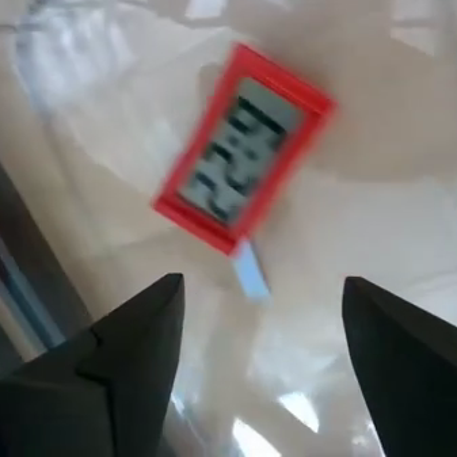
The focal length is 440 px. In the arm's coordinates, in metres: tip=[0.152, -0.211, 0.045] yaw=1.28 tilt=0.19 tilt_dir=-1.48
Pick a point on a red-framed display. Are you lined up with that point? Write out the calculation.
Red-framed display: pixel (244, 151)
Where the gripper would land: (277, 205)
Offset right in the image ≈ -0.010 m
Offset up in the image ≈ 0.024 m
Image right, in the arm's axes = (cos(yaw), sin(yaw)) = (cos(1.28), sin(1.28)) = (0.287, 0.958)
Image up, in the arm's axes = (-sin(yaw), cos(yaw)) = (-0.958, 0.287)
Move = offset right · image right + offset up · image up = -0.010 · (0.287, 0.958) + 0.024 · (-0.958, 0.287) = (-0.026, -0.003) m
Goal = tip + move = (0.152, -0.211) + (-0.026, -0.003) = (0.126, -0.214) m
Length of the move = √((-0.026)² + (-0.003)²) = 0.026 m
Lined up (within 0.02 m)? 0.026 ≥ 0.02, so no
